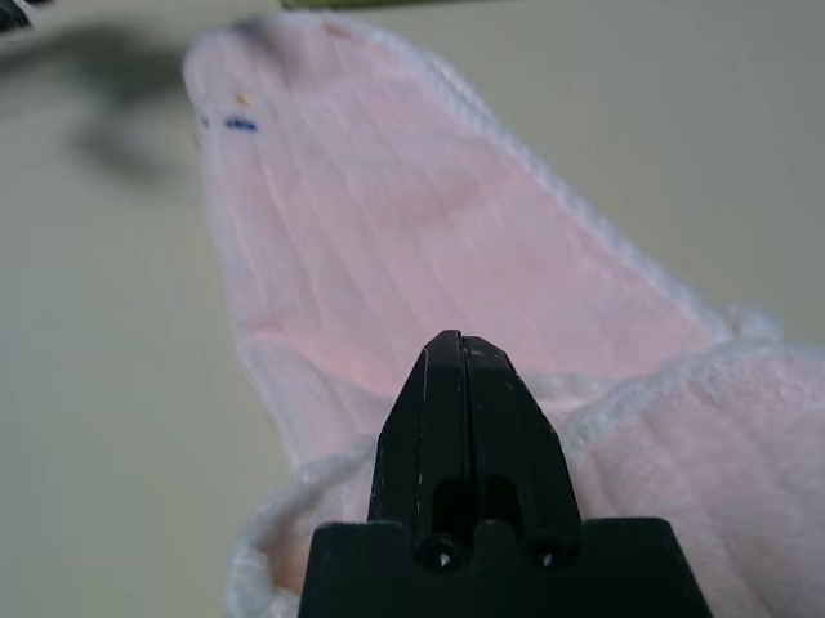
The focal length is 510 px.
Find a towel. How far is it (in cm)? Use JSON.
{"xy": [382, 218], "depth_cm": 17.1}
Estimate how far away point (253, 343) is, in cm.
14.9
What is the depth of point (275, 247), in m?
0.17
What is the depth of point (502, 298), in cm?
14.4
